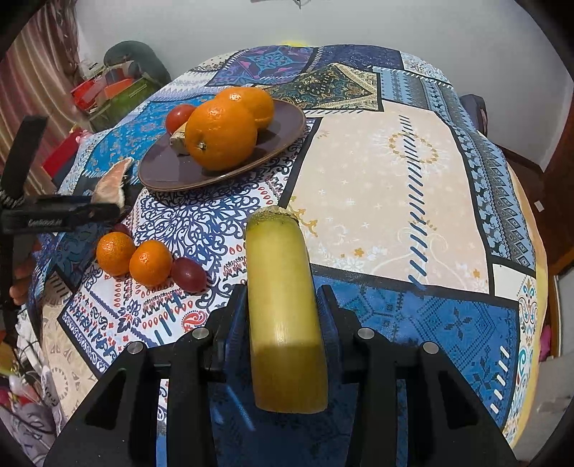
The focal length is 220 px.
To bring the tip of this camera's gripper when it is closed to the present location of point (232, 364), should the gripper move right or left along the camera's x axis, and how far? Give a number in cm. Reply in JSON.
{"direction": "left", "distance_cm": 1.9}

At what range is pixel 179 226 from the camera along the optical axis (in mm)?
170

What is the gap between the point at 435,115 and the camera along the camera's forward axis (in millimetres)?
232

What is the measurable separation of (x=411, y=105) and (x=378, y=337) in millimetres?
354

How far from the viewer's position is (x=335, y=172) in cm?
17.8

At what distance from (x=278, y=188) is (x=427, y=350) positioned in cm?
15.1

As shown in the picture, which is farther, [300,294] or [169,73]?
[169,73]

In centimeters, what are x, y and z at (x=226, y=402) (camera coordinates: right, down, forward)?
(-3.0, 9.2, 9.6)

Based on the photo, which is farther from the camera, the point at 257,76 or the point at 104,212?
the point at 257,76

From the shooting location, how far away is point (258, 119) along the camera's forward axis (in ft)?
0.619

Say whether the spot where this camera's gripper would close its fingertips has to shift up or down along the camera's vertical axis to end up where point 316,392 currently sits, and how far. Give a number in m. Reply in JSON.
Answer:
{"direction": "down", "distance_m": 0.030}

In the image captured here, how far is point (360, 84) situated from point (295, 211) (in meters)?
0.302

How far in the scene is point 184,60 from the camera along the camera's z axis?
3.357 ft

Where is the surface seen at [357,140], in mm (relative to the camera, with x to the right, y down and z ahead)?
(77, -96, 196)

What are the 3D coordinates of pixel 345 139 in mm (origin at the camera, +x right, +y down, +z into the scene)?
(65, -98, 200)

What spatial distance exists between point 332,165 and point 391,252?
93mm

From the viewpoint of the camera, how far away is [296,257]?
112 mm

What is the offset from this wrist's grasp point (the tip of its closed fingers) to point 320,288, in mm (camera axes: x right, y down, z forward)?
(19, -11, -20)

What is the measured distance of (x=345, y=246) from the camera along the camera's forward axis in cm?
14.1

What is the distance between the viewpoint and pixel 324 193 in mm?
167

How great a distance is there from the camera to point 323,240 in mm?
147

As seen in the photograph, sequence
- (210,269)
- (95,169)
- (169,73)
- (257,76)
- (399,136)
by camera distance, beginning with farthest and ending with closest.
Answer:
(169,73) → (257,76) → (95,169) → (399,136) → (210,269)

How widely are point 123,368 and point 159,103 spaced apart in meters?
0.543

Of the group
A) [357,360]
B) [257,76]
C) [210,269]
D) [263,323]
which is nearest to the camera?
[357,360]

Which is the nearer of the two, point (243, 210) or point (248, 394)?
point (248, 394)

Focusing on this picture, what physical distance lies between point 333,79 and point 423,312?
36.7 centimetres

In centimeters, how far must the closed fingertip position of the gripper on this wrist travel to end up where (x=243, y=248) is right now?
4.4
